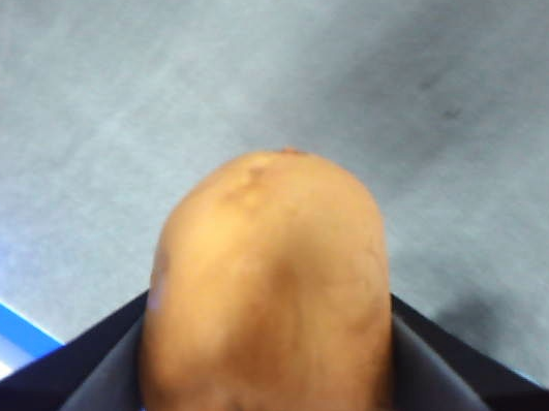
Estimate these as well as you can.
- The spot at pixel (425, 362) further away than the spot at pixel (305, 135)? Yes or no?
- no
- How far back is the spot at pixel (397, 154) relative to the spot at pixel (267, 218), as seen by the camera?
- approx. 7.5 inches
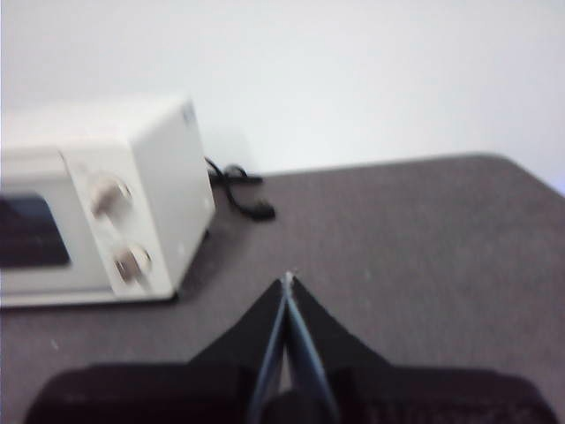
- The spot at pixel (381, 119) further away than the spot at pixel (32, 223)? Yes or no?
- yes
- How far back is the spot at pixel (539, 34) relative to the spot at pixel (200, 278), as seen by the camera?
- approx. 6.8 inches
